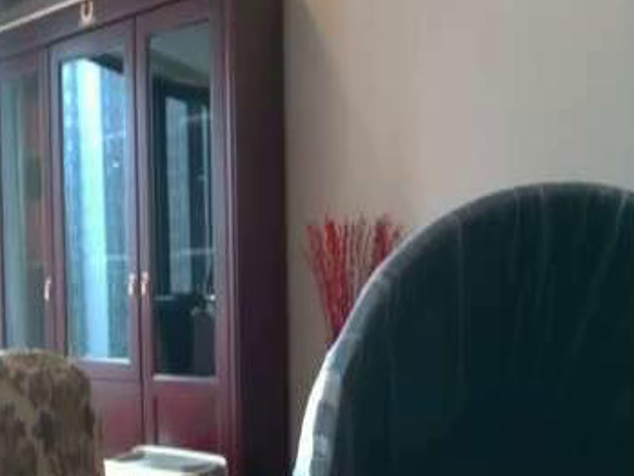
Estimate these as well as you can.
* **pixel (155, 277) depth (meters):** 2.38
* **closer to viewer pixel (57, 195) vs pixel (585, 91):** pixel (585, 91)
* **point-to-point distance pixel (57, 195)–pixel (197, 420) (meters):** 1.06
